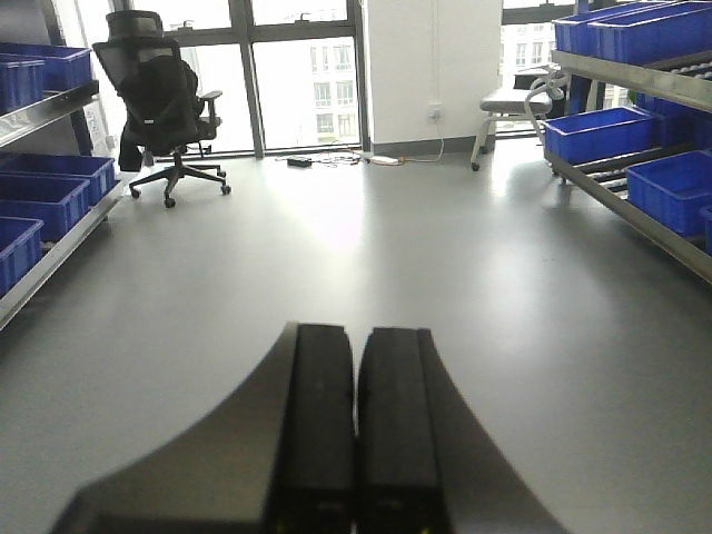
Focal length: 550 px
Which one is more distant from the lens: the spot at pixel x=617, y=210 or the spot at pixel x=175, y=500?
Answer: the spot at pixel x=617, y=210
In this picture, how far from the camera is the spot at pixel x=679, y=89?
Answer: 1.89 metres
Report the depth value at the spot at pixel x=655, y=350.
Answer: 1.70 metres
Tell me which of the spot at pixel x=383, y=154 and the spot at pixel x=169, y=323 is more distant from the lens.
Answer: the spot at pixel x=383, y=154
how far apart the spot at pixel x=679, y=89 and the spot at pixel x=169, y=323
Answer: 1.98 metres
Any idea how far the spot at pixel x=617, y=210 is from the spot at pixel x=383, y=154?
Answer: 2.02 metres
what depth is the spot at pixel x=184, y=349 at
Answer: 1.90 metres
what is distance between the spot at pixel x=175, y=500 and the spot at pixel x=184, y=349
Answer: 1.95 metres
